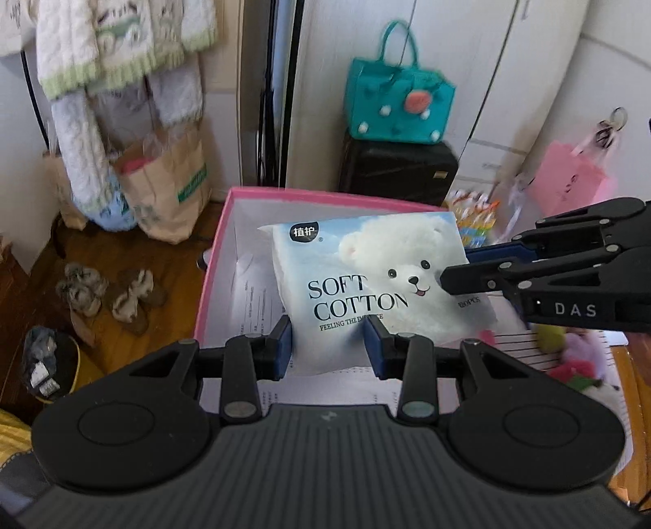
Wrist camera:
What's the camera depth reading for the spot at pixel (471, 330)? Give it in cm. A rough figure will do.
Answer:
17 cm
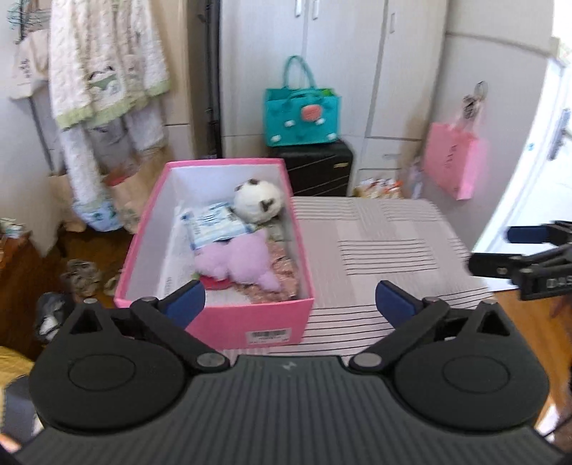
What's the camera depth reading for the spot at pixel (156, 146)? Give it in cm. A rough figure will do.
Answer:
115 cm
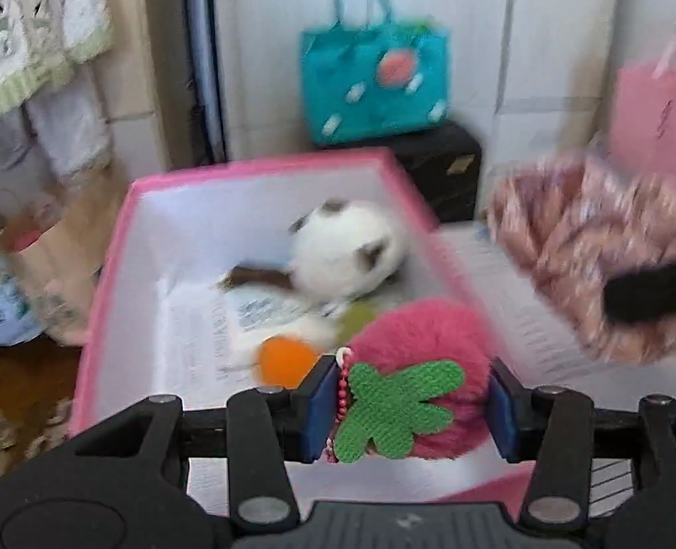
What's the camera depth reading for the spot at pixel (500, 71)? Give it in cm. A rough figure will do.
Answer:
113 cm
